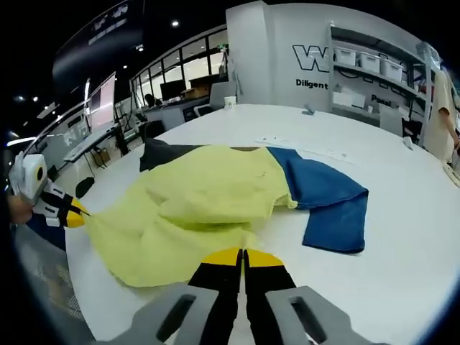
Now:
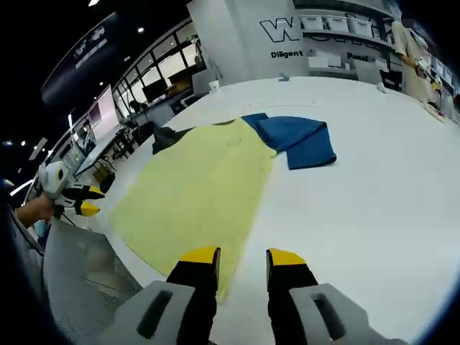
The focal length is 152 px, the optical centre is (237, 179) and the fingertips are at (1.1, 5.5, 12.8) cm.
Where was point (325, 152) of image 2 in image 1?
[355, 235]
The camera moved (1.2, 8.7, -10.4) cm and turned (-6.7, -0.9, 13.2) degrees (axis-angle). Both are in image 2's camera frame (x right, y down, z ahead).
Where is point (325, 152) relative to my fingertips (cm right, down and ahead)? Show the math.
In image 1: (355, 235)
Lens distortion: too large to triangulate
Depth ≈ 24.3 cm
Right of the camera ≈ 16.0 cm
Down from the camera ≈ -4.9 cm
From the fingertips = (right, down, depth) - fingertips = (16.0, -4.9, 24.3) - (1.1, 5.5, 12.8) = (14.9, -10.4, 11.5) cm
Is that point where the fingertips would close? no
